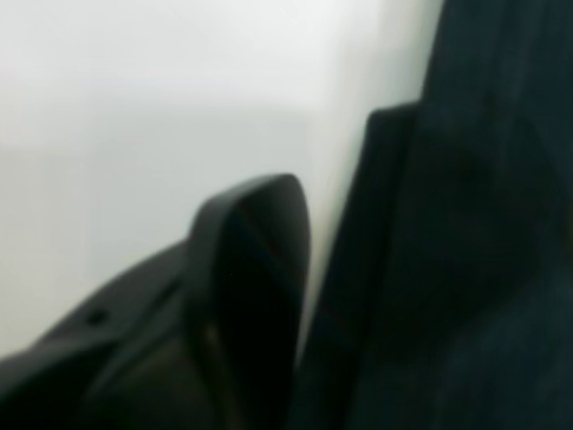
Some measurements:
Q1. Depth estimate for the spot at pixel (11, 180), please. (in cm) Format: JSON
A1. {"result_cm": 11.7}

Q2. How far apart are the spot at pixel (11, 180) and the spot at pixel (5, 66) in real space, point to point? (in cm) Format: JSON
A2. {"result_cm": 1.8}

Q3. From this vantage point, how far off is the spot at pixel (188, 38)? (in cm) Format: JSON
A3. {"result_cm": 12.1}

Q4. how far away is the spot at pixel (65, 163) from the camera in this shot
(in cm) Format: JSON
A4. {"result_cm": 11.7}

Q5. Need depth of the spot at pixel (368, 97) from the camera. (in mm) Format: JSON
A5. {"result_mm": 125}

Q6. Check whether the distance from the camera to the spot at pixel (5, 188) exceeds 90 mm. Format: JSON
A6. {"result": true}

